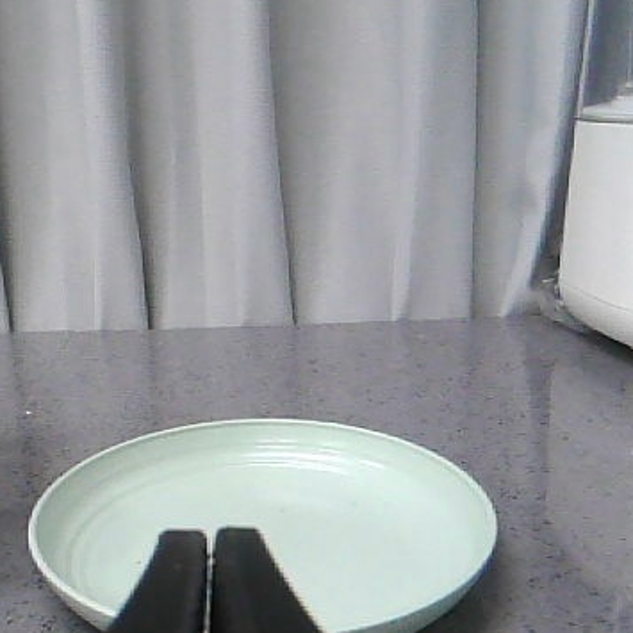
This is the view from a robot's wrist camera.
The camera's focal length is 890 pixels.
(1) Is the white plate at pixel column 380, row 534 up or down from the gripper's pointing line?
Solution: The gripper should go down.
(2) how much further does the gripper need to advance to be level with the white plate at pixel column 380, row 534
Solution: The white plate at pixel column 380, row 534: 24.0 cm.
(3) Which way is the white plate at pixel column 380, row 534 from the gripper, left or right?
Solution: Hmm, right.
